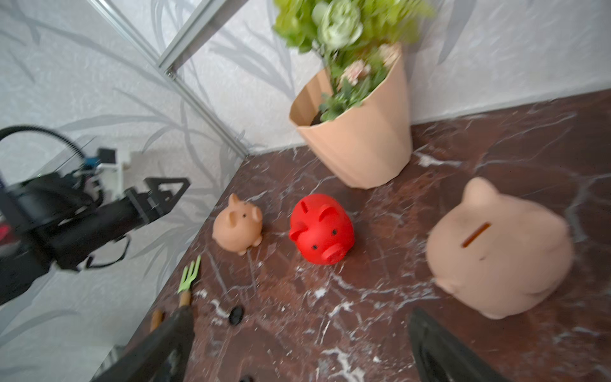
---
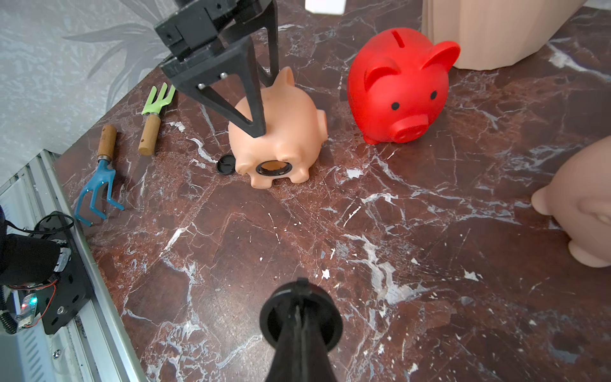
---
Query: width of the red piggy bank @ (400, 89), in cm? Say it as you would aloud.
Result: Eleven centimetres.
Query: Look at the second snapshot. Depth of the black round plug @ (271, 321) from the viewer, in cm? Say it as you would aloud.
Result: Ten centimetres.
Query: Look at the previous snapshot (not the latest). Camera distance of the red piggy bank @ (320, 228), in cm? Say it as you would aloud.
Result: Thirty-two centimetres.
